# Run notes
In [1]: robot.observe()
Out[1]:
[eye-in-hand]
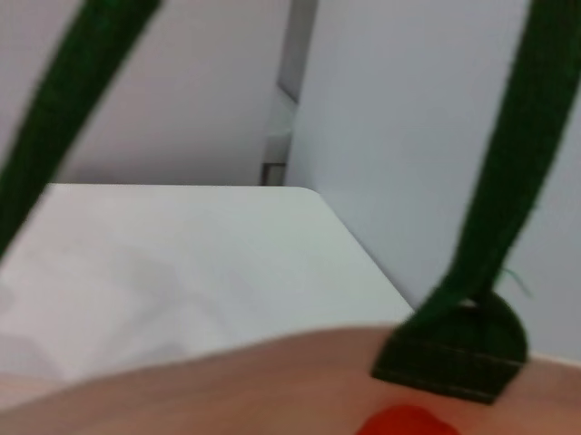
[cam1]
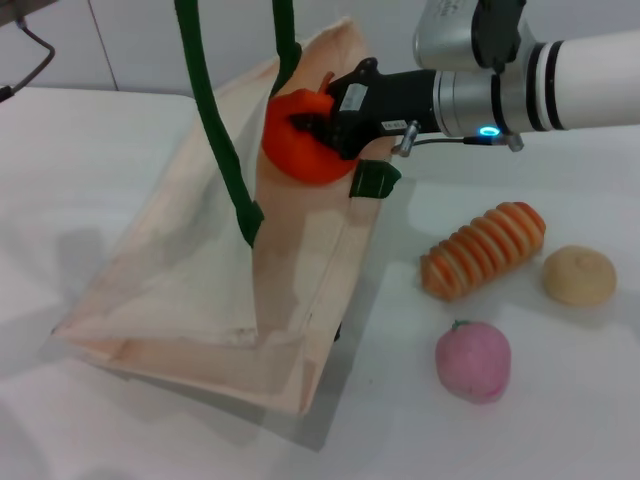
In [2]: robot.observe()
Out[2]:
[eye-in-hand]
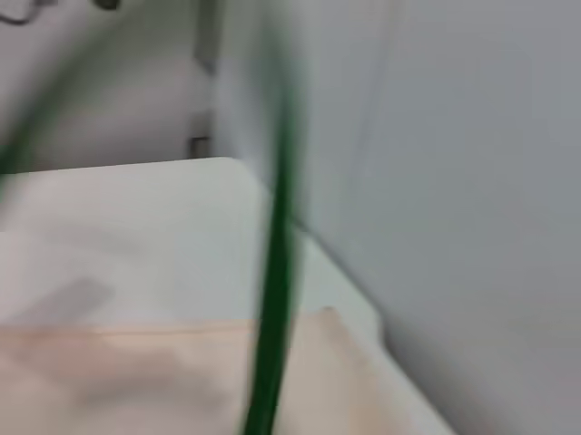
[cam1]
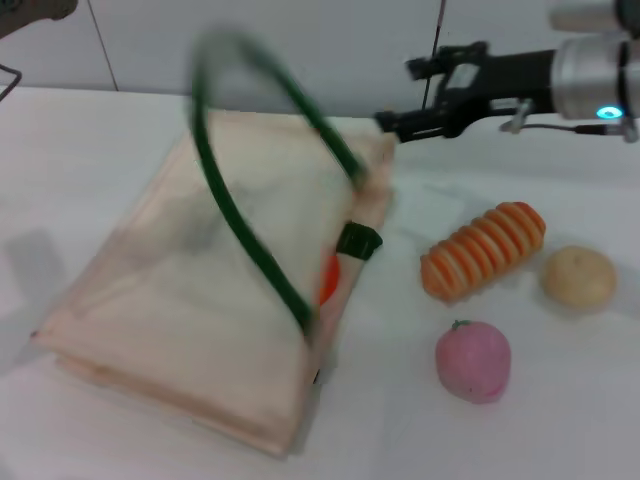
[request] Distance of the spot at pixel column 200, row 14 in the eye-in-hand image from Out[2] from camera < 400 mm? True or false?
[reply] False
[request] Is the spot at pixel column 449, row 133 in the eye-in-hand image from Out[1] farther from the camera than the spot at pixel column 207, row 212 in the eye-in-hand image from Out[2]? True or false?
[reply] False
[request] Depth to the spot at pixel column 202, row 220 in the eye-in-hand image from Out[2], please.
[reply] 670 mm
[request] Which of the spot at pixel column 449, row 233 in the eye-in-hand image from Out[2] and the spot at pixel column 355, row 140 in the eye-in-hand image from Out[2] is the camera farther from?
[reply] The spot at pixel column 355, row 140 in the eye-in-hand image from Out[2]
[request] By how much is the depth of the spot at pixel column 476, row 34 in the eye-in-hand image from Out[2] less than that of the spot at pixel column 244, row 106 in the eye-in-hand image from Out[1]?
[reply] 421 mm
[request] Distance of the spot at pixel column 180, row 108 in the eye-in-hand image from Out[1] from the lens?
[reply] 781 mm
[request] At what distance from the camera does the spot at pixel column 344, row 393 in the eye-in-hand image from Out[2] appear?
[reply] 429 mm
